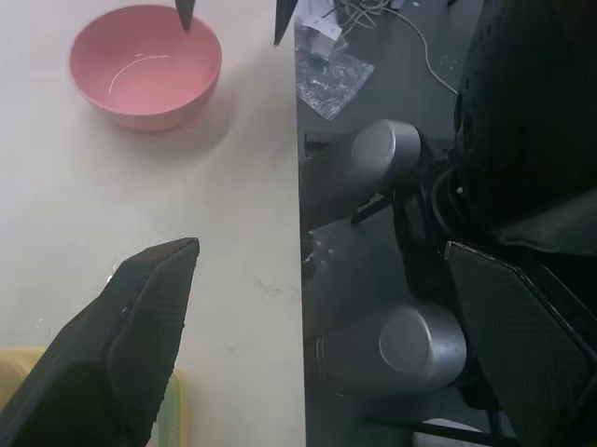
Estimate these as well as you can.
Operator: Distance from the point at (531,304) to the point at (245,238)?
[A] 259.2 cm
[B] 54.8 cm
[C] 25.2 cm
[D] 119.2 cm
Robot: [C]
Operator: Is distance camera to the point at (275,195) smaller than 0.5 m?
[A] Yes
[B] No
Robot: [A]
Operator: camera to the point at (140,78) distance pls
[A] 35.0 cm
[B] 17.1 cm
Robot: [A]
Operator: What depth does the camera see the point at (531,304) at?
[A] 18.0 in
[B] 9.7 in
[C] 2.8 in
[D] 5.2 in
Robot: [C]
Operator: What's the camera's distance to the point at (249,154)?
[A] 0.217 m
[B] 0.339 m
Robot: [B]
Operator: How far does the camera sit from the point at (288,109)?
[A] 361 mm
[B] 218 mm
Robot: [A]
